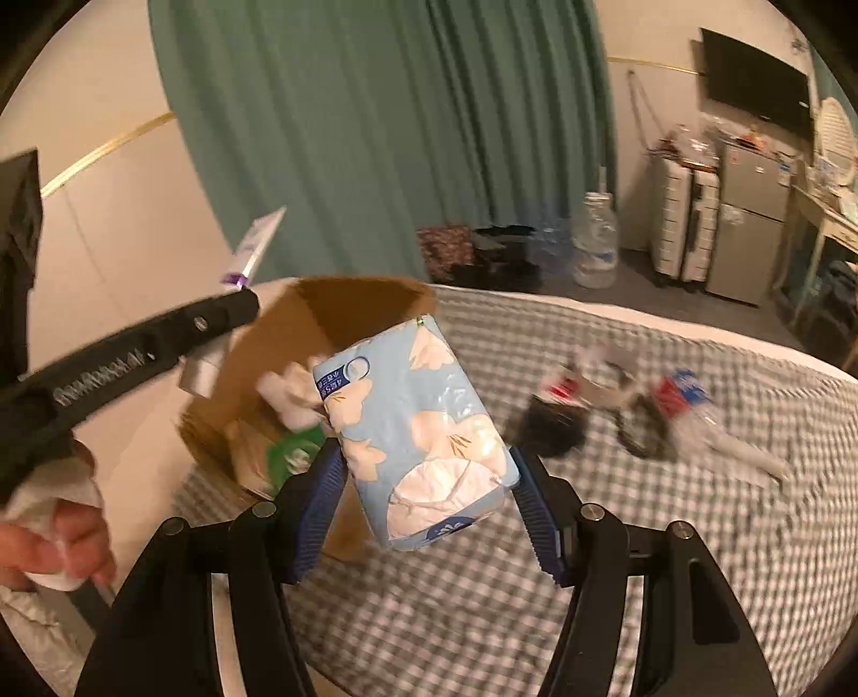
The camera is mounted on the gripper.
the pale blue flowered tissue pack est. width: 2 in
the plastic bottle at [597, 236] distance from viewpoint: 48 in
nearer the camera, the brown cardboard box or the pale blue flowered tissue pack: the pale blue flowered tissue pack
